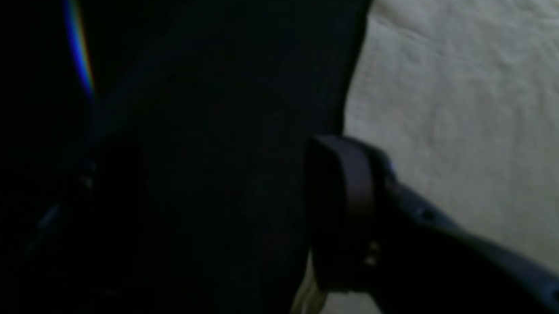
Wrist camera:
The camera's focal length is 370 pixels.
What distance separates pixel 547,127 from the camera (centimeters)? 29.9
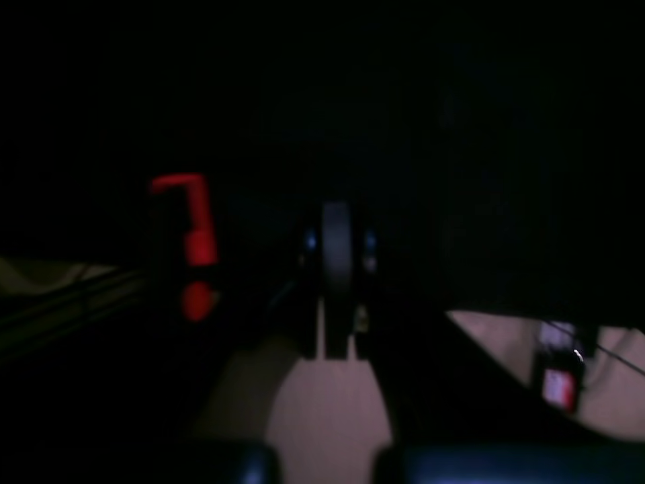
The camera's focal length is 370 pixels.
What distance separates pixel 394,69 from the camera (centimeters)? 19.0
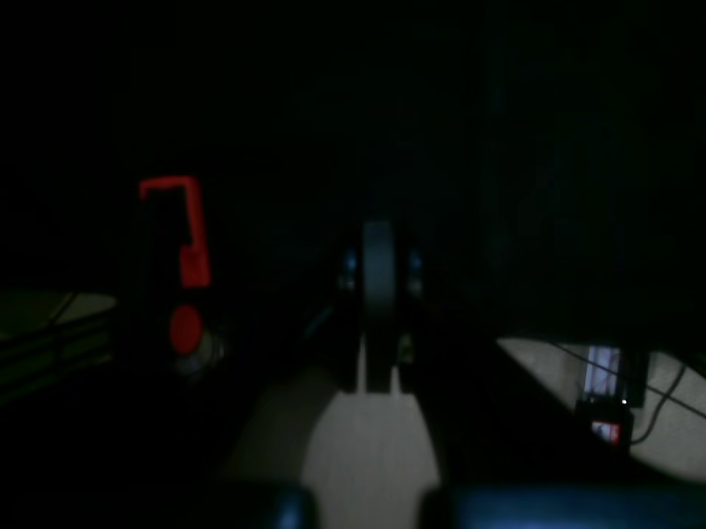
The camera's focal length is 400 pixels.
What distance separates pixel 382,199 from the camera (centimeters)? 18.9
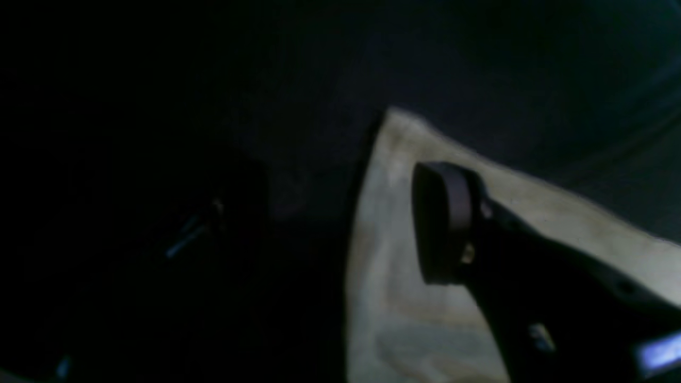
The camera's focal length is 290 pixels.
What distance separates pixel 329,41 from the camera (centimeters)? 12.2
